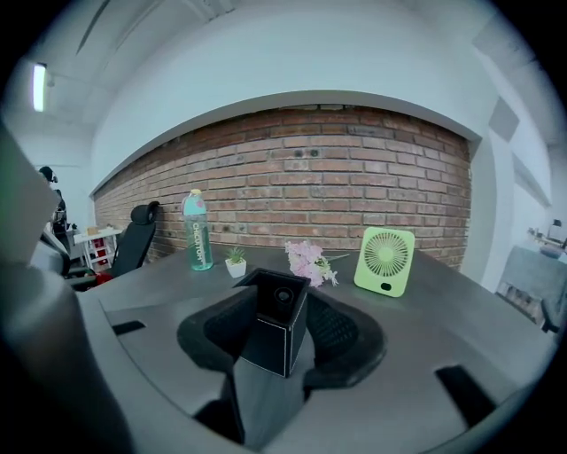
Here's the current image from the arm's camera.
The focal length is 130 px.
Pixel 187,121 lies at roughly 52 centimeters from the camera.
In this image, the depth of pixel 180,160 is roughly 70 centimeters.
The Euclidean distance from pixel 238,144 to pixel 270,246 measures 55 centimeters.
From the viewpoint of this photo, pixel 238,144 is 62 centimeters away.
